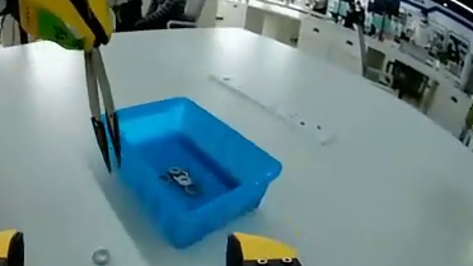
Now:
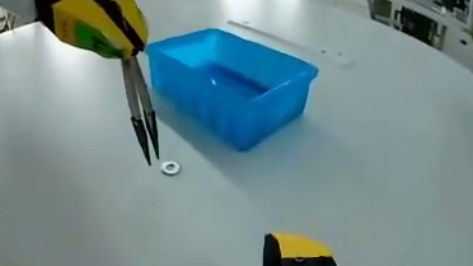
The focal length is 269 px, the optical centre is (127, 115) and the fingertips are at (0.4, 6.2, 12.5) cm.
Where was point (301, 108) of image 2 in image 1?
[257, 204]
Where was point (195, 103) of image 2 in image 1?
[141, 186]
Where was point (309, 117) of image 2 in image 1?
[265, 210]
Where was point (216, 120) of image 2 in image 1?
[158, 212]
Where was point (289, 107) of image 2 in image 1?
[241, 205]
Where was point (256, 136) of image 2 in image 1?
[197, 234]
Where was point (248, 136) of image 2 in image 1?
[186, 238]
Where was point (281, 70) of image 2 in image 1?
[244, 160]
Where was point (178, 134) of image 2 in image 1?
[117, 216]
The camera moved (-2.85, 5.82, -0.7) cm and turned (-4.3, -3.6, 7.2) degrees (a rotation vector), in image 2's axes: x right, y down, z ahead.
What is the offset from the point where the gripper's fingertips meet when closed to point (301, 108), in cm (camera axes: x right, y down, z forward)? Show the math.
Same point in image 1: (257, 204)
Lens distortion: too large to triangulate
Estimated depth ≈ 23.7 cm
Right of the camera ≈ 18.1 cm
Down from the camera ≈ -0.7 cm
Offset = (right, down, depth) - fingertips = (18.1, -0.7, 23.7) - (0.4, 6.2, 12.5) = (17.7, -6.9, 11.2) cm
If I closed now, would that point be between the fingertips? no
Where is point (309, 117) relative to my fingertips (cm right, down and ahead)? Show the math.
Same point in image 1: (265, 210)
Lens distortion: too large to triangulate
Estimated depth ≈ 23.9 cm
Right of the camera ≈ 19.4 cm
Down from the camera ≈ 0.3 cm
Offset = (right, down, depth) - fingertips = (19.4, 0.3, 23.9) - (0.4, 6.2, 12.5) = (19.0, -5.9, 11.4) cm
If I closed now, would that point be between the fingertips? no
